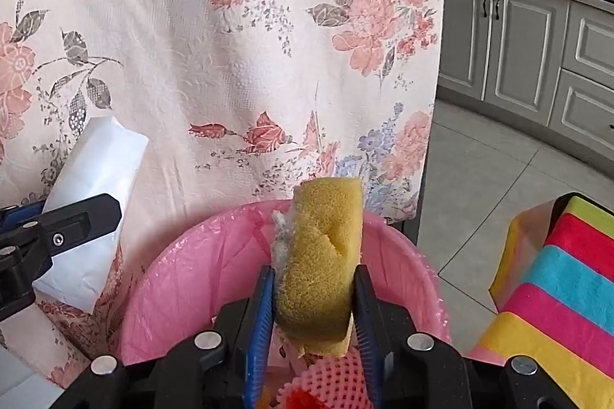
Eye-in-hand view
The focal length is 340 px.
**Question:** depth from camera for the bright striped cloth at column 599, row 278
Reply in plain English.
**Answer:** From the lens, the bright striped cloth at column 599, row 278 is about 10.5 inches away.

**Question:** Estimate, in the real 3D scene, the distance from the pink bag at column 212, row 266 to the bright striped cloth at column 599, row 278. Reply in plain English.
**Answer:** Going straight from the pink bag at column 212, row 266 to the bright striped cloth at column 599, row 278 covers 16.3 inches.

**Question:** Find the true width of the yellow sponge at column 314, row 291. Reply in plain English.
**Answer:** Measured across, the yellow sponge at column 314, row 291 comes to 0.9 inches.

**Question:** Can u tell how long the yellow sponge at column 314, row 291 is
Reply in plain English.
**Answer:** Lengthwise, the yellow sponge at column 314, row 291 comes in at around 2.7 inches.

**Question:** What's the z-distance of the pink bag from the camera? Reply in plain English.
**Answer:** The z-distance from the camera to the pink bag is 12.7 inches.

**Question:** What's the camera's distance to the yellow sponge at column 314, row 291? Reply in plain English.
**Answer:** The distance between the lens and the yellow sponge at column 314, row 291 is 4.4 inches.

